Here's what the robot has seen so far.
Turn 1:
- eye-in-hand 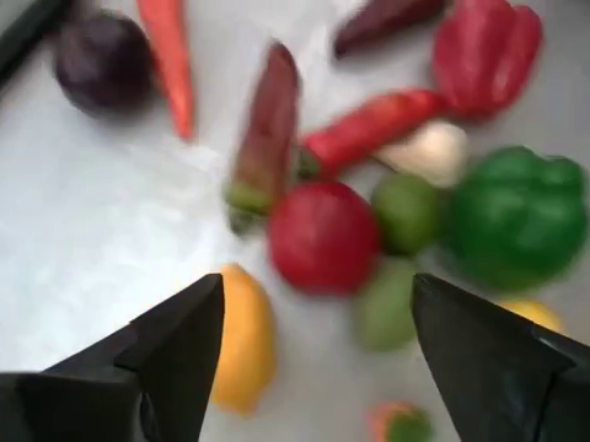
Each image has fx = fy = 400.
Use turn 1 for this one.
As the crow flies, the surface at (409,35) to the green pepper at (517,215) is 19.8cm.
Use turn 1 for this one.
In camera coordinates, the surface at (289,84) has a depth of 27.2cm.
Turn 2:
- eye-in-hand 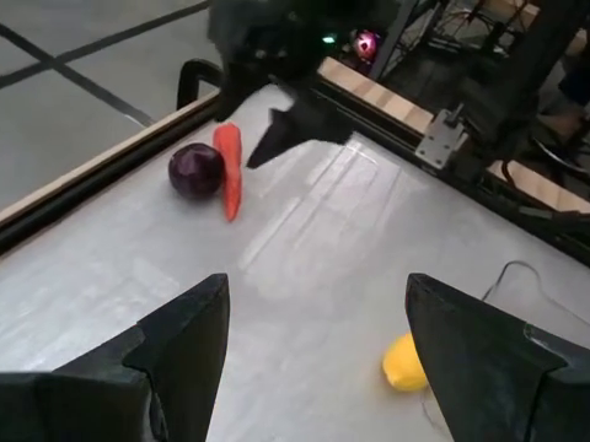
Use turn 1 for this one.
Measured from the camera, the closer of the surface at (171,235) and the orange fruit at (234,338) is the orange fruit at (234,338).
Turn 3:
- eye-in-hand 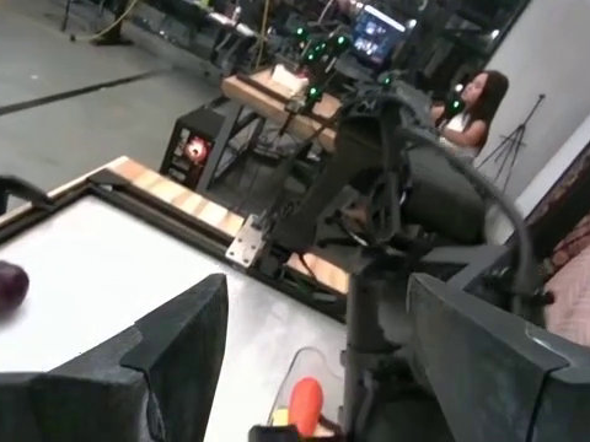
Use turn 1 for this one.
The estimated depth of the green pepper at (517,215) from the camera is 20.9cm.
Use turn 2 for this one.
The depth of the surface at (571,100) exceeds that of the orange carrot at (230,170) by 193.0cm.
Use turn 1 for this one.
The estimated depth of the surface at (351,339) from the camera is 25.2cm.
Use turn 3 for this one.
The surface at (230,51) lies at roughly 471.9cm from the camera.
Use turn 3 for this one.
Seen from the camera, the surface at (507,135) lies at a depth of 489.5cm.
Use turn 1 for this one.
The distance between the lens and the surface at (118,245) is 25.7cm.
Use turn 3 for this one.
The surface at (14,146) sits 215.0cm from the camera.
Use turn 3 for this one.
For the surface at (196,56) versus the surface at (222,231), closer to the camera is the surface at (222,231).
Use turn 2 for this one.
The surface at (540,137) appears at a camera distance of 254.6cm.
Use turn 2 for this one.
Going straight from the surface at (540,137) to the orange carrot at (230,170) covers 265.0cm.
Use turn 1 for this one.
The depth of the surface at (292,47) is 31.9cm.
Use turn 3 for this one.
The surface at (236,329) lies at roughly 62.6cm from the camera.
